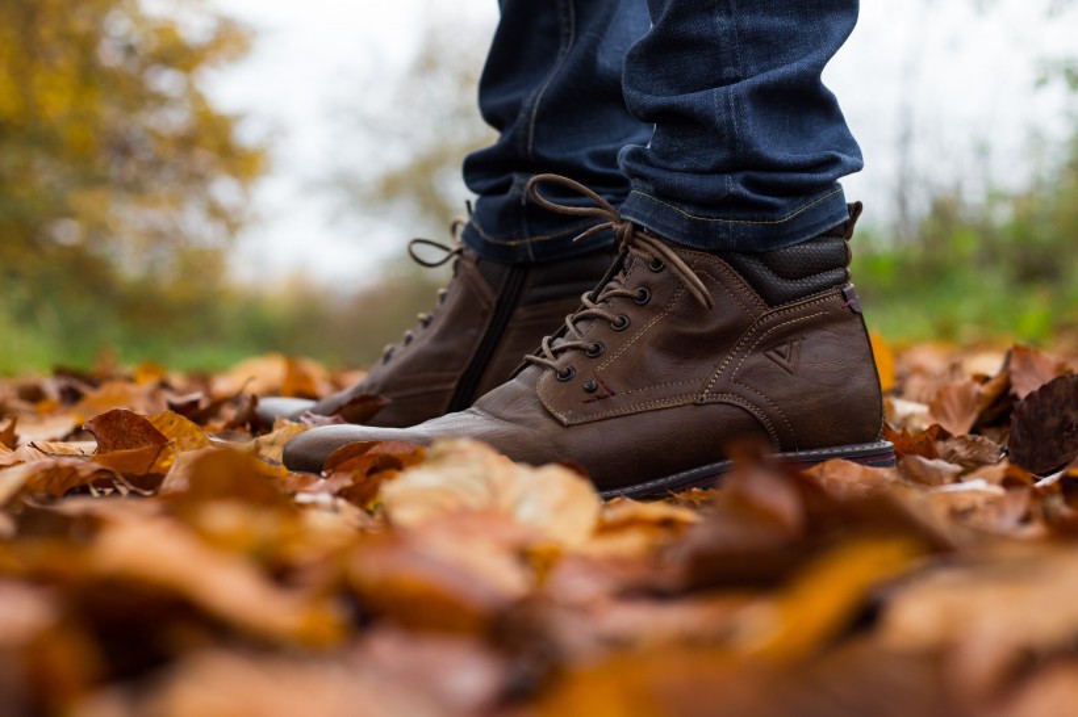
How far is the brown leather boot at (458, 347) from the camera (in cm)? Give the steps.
Endpoints: (259, 412), (612, 251)
Real span ≈ 22.2 cm
Span in pixels = √((612 − 259)² + (412 − 251)²) = 388 px
Focal length ≈ 1580 px
Distance = focal length × real span / span in pixels = 1580 × 22.2 / 388 = 90.4 cm
